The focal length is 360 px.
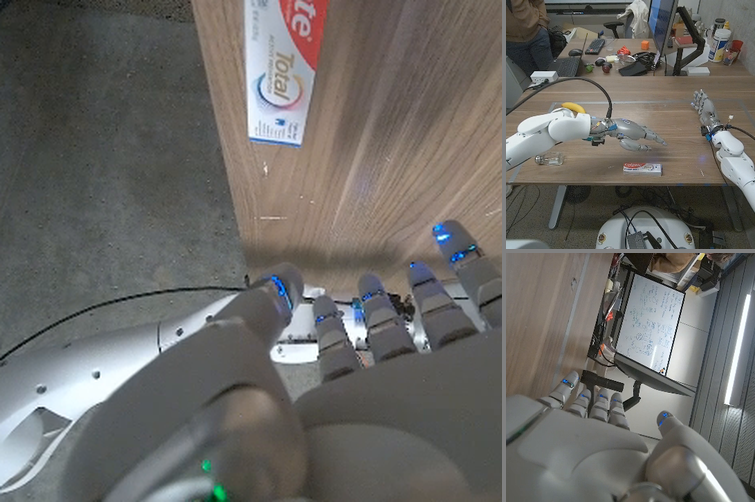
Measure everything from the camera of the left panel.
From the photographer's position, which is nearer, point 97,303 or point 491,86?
point 491,86

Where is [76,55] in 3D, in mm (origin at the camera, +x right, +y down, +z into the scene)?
(-474, -506, 1153)

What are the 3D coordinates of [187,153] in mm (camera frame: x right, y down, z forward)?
(-161, -244, 1046)

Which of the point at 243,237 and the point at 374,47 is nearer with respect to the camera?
the point at 374,47

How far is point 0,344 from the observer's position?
905 millimetres

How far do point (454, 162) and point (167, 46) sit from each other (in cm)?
110.3

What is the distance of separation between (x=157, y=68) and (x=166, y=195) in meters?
0.38

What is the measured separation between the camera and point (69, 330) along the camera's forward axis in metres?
0.91

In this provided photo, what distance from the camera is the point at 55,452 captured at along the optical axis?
2.757ft

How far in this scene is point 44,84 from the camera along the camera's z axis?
1121 mm

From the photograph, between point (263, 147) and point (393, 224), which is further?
point (393, 224)

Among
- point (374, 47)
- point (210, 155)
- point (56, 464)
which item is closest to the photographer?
point (374, 47)

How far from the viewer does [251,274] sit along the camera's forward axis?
57.3cm

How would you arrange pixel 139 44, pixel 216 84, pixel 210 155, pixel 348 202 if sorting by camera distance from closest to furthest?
pixel 216 84 → pixel 348 202 → pixel 210 155 → pixel 139 44

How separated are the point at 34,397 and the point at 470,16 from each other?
522 mm

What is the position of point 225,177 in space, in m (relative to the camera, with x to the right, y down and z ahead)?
(-0.057, -0.183, 1.019)

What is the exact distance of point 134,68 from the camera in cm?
113.9

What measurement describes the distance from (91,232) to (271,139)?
85.2cm

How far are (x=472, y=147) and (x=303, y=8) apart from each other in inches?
6.78

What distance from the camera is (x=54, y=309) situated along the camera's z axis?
92.7 cm

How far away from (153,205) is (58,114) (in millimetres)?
351

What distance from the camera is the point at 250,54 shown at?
0.587ft

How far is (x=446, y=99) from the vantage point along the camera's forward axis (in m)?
0.21
